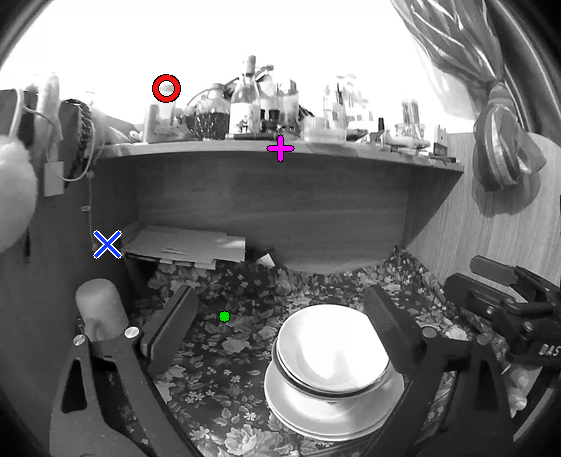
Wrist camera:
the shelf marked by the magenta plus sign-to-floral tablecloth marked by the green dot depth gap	0.114m
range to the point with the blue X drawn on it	0.322m
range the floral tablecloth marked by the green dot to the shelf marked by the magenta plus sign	0.340m
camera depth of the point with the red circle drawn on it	0.321m
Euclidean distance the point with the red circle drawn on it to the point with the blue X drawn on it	0.332m
